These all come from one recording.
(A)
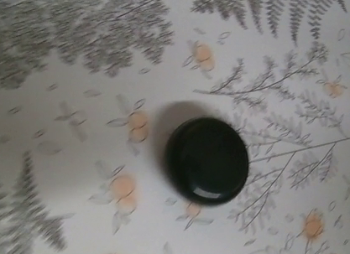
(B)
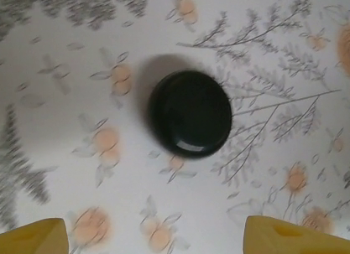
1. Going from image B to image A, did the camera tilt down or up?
up
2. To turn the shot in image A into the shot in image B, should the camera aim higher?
no
